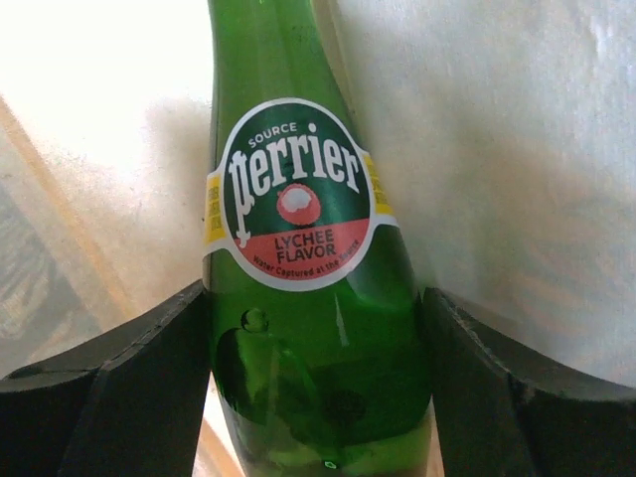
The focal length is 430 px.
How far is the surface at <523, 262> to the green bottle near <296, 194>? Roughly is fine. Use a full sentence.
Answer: Measured in 3D, the distance from the surface at <523, 262> to the green bottle near <296, 194> is 3 inches.
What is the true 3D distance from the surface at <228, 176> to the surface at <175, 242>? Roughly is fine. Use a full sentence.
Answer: In the real scene, the surface at <228, 176> and the surface at <175, 242> are separated by 3 inches, point to point.
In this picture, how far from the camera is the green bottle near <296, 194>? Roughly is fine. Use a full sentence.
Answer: The green bottle near <296, 194> lies at roughly 4 inches from the camera.
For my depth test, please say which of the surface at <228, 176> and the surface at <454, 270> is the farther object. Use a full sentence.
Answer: Between the surface at <228, 176> and the surface at <454, 270>, the greater distance from the camera belongs to the surface at <454, 270>.
